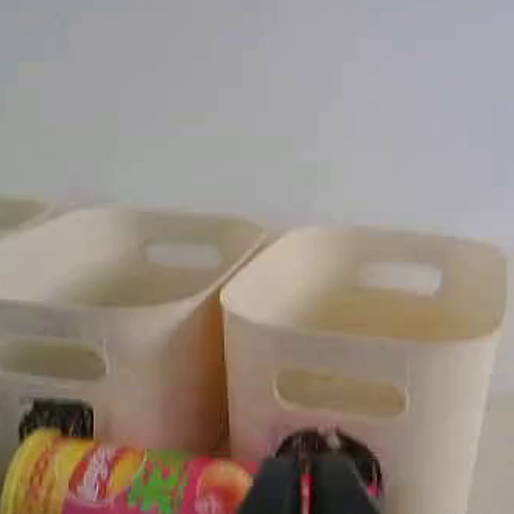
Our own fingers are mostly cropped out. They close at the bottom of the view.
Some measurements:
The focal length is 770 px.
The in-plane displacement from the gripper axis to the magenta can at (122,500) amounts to 10.4 cm left and 18.0 cm down.
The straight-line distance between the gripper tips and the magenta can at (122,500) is 33.6 cm.
